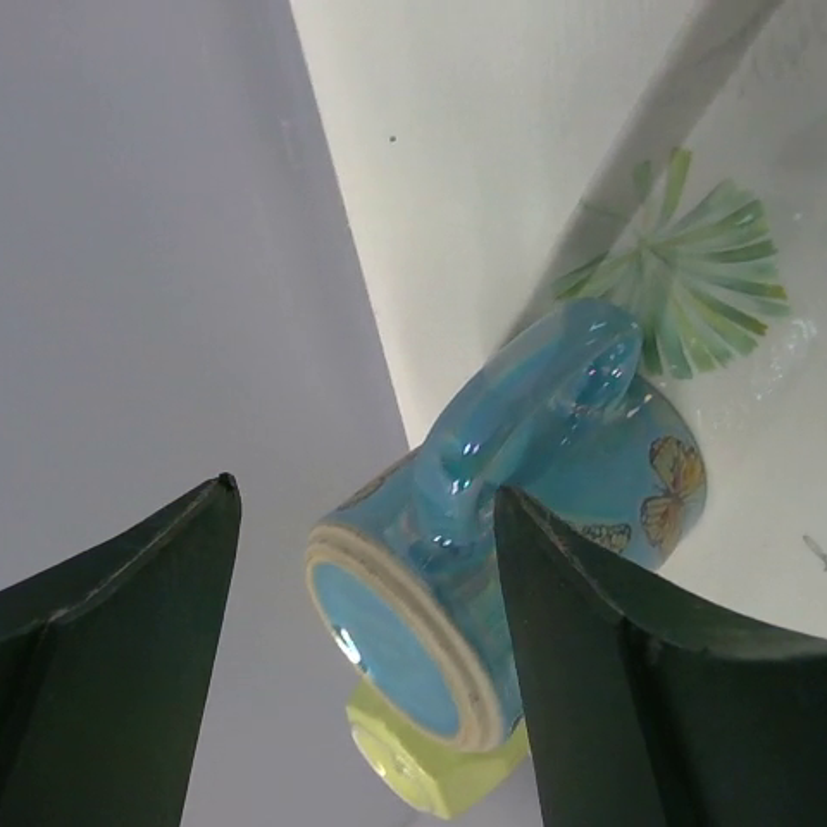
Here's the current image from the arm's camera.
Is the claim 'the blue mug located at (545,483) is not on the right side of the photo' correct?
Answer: no
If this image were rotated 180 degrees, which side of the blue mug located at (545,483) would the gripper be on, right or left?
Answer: right
